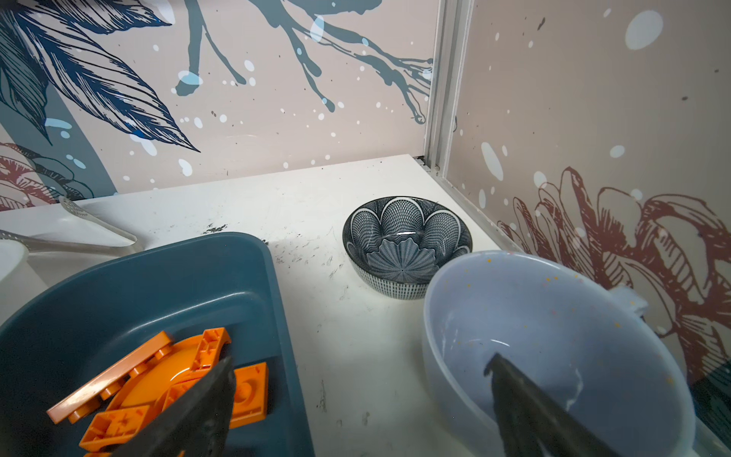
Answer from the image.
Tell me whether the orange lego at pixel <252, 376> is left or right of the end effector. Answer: Should be left.
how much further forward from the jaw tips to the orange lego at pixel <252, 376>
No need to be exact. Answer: The orange lego at pixel <252, 376>: 2 in.
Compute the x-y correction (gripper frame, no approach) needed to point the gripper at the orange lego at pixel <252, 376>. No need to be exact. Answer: It's 3 in to the left and 3 in down in the gripper's frame.
